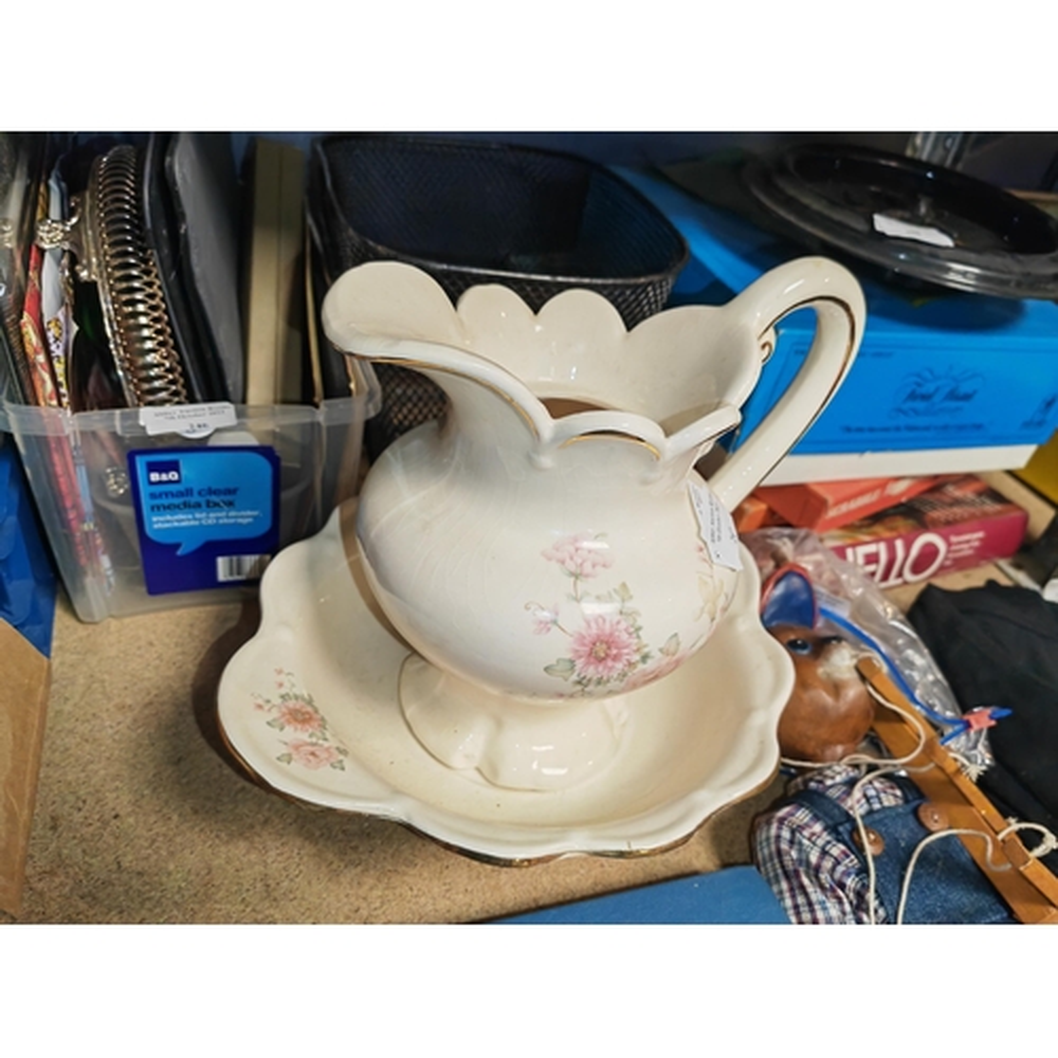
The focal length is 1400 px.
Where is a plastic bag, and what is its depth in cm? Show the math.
Pixel: (870, 629)
Opposite edges: (773, 530), (991, 760)
Apparent size = √((991 - 773)² + (760 - 530)²) = 317 px
True size ≈ 22.9 cm
Depth = focal length · true size / apparent size = 1400 · 22.9 / 317 = 101.1 cm
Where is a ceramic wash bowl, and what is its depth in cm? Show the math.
Pixel: (388, 771)
Opposite edges: (223, 686), (773, 767)
Apparent size = √((773 - 223)² + (767 - 686)²) = 556 px
True size ≈ 31.6 cm
Depth = focal length · true size / apparent size = 1400 · 31.6 / 556 = 79.6 cm
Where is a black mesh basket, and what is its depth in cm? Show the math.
Pixel: (483, 231)
Opposite edges: (309, 214), (686, 248)
Apparent size = √((686 - 309)² + (248 - 214)²) = 379 px
True size ≈ 29.1 cm
Depth = focal length · true size / apparent size = 1400 · 29.1 / 379 = 107.5 cm
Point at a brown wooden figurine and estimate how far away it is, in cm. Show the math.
Pixel: (817, 673)
Opposite edges: (779, 557), (838, 758)
Apparent size = √((838 - 779)² + (758 - 557)²) = 209 px
True size ≈ 13.6 cm
Depth = focal length · true size / apparent size = 1400 · 13.6 / 209 = 91.1 cm
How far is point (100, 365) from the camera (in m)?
0.893
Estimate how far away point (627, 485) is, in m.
0.712
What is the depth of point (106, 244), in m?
0.837
